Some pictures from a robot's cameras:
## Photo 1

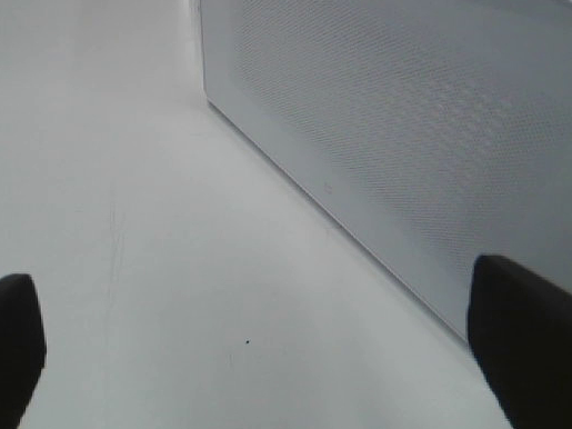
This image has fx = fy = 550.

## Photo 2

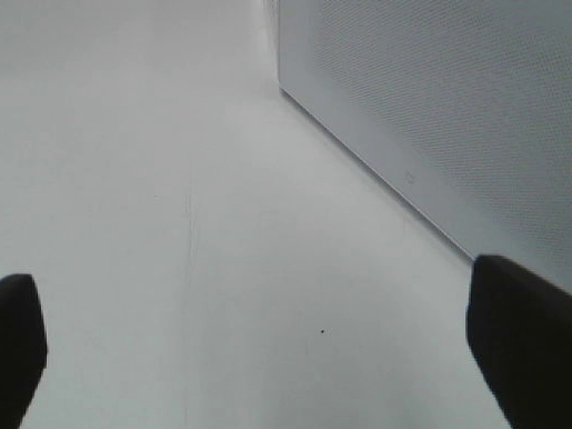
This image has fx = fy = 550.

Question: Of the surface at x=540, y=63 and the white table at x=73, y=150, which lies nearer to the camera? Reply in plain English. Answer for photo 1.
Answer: The surface at x=540, y=63, I think.

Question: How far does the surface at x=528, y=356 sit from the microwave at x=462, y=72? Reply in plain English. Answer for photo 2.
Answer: It's about 268 mm.

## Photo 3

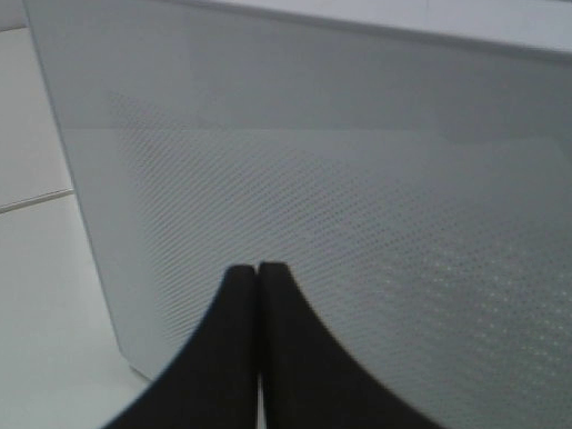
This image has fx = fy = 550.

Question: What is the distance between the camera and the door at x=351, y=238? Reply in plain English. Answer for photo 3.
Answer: I'd estimate 186 mm.

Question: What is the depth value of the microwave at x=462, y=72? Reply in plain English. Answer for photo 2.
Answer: About 339 mm.

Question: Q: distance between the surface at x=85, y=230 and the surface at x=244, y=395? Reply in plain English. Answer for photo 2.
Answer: I'd say 191 mm.

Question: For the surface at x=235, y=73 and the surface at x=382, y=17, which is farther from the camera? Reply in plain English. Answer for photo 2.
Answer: The surface at x=235, y=73 is more distant.

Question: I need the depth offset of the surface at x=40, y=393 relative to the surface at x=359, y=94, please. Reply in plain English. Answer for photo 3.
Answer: It's 209 mm farther away.

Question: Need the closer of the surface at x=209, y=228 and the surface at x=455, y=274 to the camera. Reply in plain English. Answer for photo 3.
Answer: The surface at x=455, y=274 is in front.

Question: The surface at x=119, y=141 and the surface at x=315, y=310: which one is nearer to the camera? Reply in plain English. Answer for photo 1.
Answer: The nearer one is the surface at x=315, y=310.

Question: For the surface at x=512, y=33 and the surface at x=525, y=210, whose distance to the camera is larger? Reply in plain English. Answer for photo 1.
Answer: The surface at x=525, y=210, by depth.

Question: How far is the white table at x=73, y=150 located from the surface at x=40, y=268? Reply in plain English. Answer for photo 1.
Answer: Around 127 mm.

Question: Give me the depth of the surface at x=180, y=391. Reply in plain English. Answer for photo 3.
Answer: It's roughly 75 mm from the lens.

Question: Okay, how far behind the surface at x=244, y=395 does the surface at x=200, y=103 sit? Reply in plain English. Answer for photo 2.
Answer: 175 mm behind.

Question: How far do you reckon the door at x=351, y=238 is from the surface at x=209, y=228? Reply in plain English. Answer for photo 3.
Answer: About 73 mm apart.

